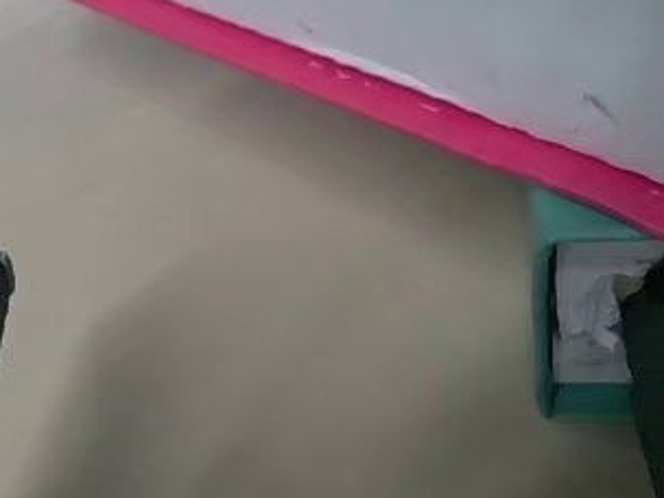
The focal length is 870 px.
* **est. distance the spot at 22,121 to the spot at 315,302 (cm):** 8
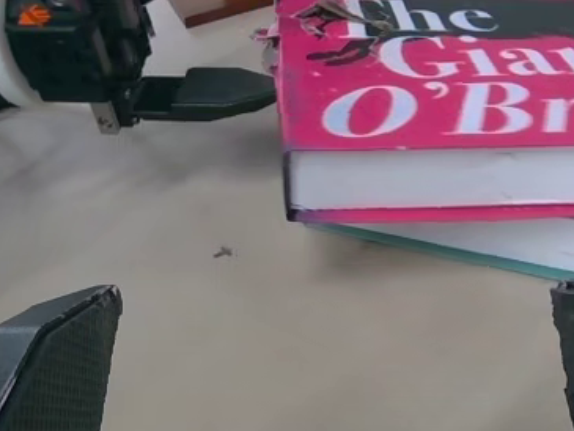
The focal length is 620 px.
* **est. distance the spot at 80,312 to the spot at 115,2 (cm):** 20
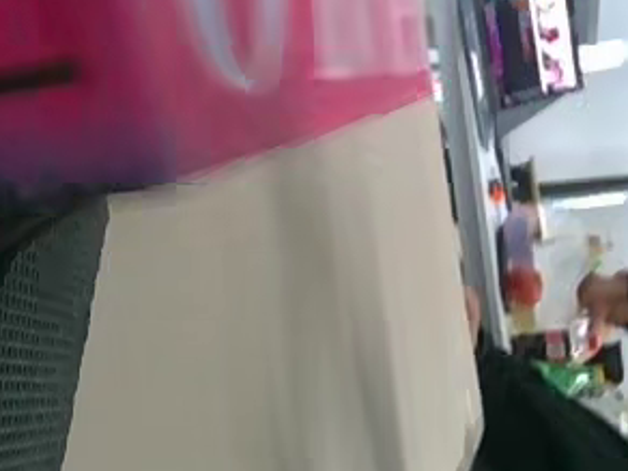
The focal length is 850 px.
* **est. distance the spot at 349,379 to the spot at 362,272 (cm):** 6
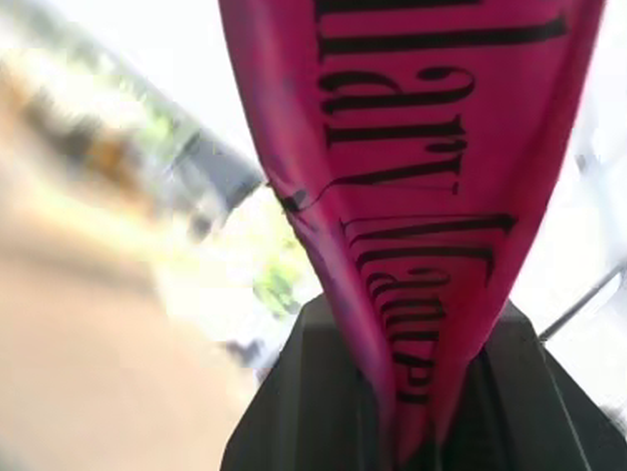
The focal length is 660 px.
* **est. distance the spot at 421,393 to the spot at 524,353 (cm):** 1
